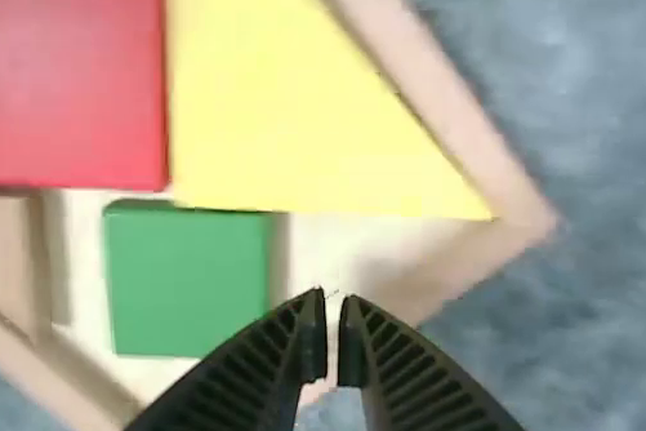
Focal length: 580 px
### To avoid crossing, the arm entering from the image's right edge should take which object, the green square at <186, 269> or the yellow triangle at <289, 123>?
The yellow triangle

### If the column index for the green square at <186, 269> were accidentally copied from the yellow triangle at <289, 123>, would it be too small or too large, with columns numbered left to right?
Too large

